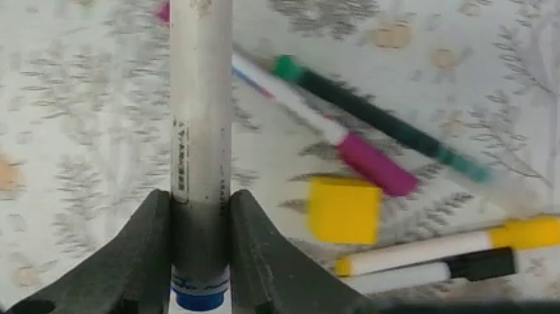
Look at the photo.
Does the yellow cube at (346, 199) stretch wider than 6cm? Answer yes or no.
No
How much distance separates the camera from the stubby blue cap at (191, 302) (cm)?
14.0cm
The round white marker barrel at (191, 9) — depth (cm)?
12.9cm
